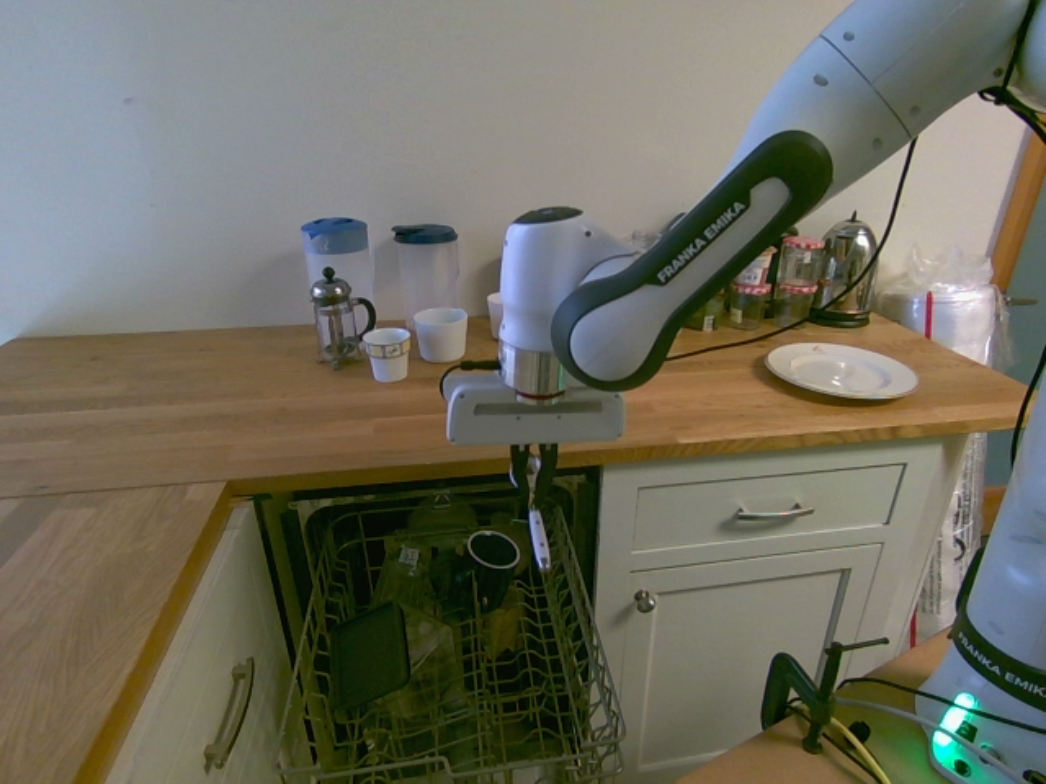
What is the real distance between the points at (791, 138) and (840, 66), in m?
0.062
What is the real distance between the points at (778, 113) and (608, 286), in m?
0.179
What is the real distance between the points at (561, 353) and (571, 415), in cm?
17.2
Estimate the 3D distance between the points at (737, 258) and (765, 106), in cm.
12.3
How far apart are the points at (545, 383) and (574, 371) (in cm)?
11.1
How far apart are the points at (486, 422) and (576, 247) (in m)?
0.217
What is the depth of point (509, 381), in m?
0.689
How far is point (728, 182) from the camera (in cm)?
49.0
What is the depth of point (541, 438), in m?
0.738
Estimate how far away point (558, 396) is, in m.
0.706
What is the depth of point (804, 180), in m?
0.477
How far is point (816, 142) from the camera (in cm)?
48.0
